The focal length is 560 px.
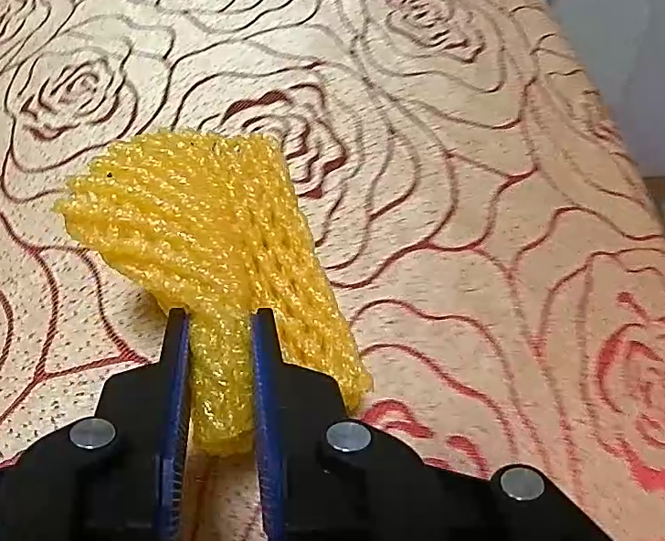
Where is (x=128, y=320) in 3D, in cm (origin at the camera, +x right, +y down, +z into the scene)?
(-6.2, 1.6, 16.4)

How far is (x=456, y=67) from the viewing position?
0.864 ft

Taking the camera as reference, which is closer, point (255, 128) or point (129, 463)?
point (129, 463)

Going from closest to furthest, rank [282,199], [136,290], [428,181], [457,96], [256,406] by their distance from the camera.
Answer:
[256,406] → [282,199] → [136,290] → [428,181] → [457,96]

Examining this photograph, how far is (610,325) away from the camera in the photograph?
0.178 metres

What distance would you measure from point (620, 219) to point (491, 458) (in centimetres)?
11.6

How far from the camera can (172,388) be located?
91 mm

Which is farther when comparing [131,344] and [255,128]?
[255,128]

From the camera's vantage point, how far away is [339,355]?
13.8 cm

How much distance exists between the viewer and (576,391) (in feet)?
0.535

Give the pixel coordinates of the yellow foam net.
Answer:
[208, 223]

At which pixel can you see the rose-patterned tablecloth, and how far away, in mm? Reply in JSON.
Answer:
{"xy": [501, 177], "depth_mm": 216}

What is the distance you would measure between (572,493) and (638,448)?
2.9 cm

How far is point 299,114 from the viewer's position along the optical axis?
0.229 m

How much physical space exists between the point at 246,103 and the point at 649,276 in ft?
0.593

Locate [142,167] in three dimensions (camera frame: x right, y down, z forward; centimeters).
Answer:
(-4.5, -2.4, 12.6)

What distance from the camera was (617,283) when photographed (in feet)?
0.619

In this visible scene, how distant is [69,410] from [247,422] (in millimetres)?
61

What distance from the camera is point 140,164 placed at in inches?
4.95
